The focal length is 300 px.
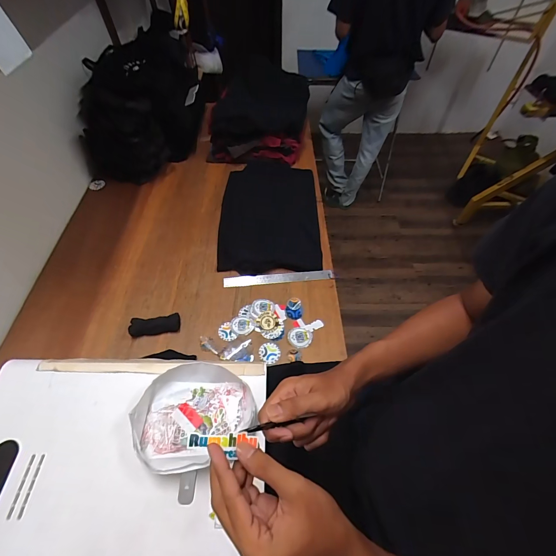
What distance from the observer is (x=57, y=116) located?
3.385 feet

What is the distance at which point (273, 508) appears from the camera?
11.48 inches

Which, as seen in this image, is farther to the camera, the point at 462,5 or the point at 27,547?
the point at 462,5

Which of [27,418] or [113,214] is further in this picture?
[113,214]

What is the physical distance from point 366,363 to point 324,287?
506 millimetres

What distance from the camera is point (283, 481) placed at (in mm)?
269

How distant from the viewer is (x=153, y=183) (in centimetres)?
116.7

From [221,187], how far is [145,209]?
0.30 metres

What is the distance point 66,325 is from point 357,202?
78.87 inches

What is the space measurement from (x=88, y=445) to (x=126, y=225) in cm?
74.5

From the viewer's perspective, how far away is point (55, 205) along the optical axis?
1.05 metres

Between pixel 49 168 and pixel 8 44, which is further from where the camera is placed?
pixel 49 168

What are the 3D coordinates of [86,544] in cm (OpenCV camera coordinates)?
(-27.4, 38.2, 42.4)

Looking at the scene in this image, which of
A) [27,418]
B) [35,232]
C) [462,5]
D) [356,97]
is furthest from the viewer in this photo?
[462,5]

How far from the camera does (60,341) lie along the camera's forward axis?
2.703 feet

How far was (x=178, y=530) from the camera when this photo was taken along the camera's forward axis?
43.7 cm

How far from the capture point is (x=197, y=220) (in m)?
1.01

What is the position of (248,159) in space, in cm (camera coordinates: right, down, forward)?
(-11.8, -47.4, 118.7)

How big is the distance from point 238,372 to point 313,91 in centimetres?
180.5

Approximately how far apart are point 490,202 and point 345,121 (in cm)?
118.0

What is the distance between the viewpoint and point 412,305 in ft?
5.76

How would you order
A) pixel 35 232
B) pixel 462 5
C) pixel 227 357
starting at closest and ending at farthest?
1. pixel 227 357
2. pixel 35 232
3. pixel 462 5

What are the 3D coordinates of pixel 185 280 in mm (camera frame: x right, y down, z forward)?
(-276, 6, 886)
